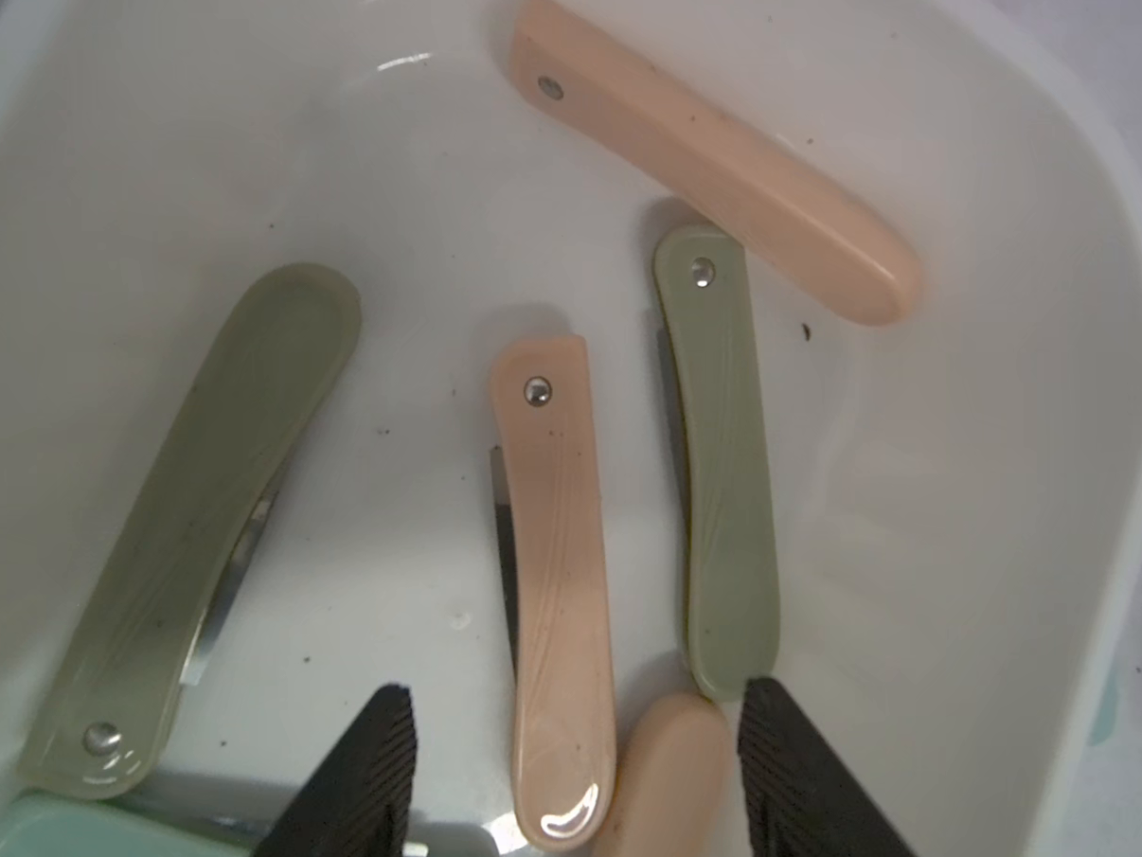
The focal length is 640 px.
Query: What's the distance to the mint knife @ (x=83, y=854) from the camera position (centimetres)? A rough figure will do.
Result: roughly 11 cm
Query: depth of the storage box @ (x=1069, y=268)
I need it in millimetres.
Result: roughly 109 mm
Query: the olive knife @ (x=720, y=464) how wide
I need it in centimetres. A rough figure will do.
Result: roughly 2 cm
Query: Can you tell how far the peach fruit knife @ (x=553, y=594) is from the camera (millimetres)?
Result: roughly 131 mm
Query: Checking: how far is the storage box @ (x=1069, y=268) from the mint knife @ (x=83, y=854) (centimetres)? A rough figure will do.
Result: roughly 19 cm
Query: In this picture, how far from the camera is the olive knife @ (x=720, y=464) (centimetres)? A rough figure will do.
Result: roughly 14 cm
